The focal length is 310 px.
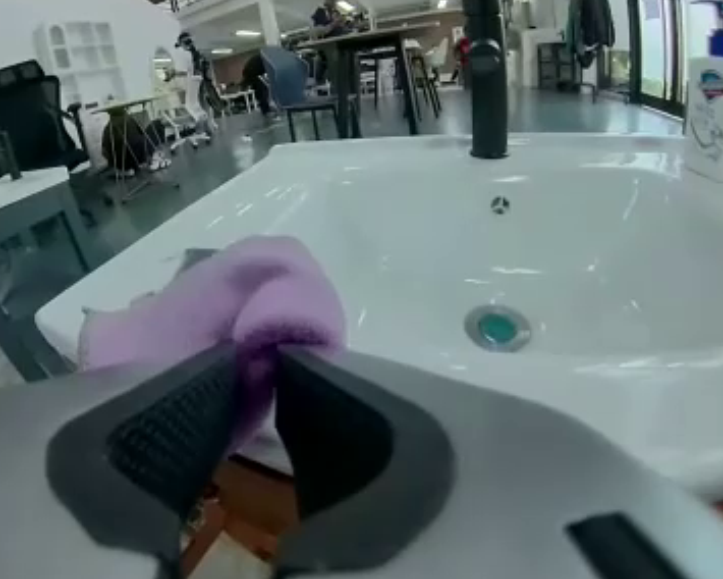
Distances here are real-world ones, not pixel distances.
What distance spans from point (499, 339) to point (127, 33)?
499.1 cm

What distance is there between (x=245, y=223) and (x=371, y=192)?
0.147 meters

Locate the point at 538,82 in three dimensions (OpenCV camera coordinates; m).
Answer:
(3.248, -3.139, 4.384)

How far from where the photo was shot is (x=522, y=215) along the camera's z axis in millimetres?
314

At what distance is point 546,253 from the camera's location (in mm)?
324

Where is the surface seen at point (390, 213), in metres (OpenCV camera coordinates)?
(0.033, -0.082, 0.339)

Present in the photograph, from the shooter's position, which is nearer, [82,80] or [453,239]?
[453,239]

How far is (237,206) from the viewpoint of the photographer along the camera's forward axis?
282mm

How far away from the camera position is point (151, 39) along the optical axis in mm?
2748

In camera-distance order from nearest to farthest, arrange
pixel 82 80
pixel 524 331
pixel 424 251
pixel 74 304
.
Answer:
pixel 74 304, pixel 524 331, pixel 424 251, pixel 82 80

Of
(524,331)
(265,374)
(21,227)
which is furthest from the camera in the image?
(21,227)

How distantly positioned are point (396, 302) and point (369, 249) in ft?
0.228

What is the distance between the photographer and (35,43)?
1256mm

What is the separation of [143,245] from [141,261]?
2.7 cm

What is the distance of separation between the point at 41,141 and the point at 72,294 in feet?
7.280

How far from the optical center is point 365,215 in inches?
13.44

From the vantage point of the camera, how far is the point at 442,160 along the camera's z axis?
0.342 metres

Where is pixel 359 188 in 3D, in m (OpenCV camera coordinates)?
(0.001, -0.109, 0.332)

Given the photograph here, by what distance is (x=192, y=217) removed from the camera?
0.848 ft

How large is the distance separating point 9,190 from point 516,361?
46.87 inches

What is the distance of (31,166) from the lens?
1.108m

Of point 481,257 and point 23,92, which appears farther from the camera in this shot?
point 23,92

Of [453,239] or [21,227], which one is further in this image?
[21,227]
